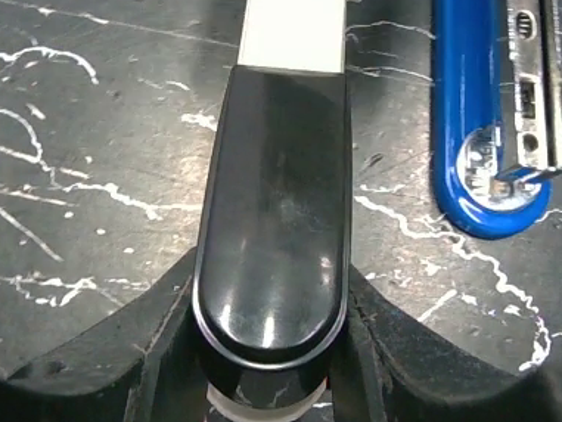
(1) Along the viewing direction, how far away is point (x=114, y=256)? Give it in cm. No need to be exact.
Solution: 18 cm.
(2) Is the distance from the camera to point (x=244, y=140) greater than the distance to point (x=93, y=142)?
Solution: No.
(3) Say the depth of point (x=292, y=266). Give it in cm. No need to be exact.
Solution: 10 cm.
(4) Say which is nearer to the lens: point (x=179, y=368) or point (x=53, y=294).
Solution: Point (x=179, y=368).
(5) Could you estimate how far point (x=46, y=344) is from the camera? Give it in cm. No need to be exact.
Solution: 17 cm.
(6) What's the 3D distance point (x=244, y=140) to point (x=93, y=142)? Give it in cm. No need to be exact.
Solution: 9 cm.
